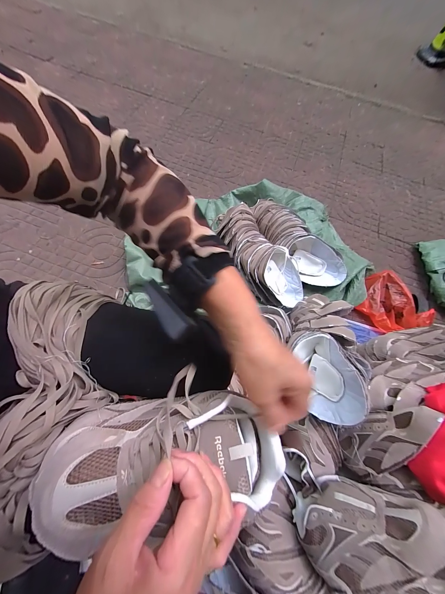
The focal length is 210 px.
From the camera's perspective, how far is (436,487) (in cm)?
35.5

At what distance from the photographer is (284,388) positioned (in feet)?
0.643

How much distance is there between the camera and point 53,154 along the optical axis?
0.488 feet

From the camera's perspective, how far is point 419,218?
1.048m

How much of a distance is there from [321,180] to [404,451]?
1.161 m

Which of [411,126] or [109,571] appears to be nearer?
[109,571]

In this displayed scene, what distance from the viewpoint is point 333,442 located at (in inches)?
19.00

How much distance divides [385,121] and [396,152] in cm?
23.1

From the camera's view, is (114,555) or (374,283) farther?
(374,283)

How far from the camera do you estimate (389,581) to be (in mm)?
307

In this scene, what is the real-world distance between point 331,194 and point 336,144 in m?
0.377

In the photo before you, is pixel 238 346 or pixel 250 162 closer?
pixel 238 346

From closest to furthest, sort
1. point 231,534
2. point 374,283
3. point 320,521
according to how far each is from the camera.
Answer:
point 231,534, point 320,521, point 374,283

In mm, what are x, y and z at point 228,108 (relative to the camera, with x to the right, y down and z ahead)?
(39, -1180, 1337)

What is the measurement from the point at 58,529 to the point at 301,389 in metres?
0.246

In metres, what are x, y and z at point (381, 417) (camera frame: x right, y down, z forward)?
(0.340, 0.258, 0.457)

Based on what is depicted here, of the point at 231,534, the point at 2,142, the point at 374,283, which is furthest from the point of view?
the point at 374,283

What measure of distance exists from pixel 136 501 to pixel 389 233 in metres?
1.295

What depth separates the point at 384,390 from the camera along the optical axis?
507mm

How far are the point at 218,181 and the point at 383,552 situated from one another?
1318 mm

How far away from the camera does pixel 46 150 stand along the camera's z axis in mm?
145

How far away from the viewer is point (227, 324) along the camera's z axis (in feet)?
0.637

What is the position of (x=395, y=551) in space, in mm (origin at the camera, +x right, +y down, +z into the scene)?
(256, 376, 316)
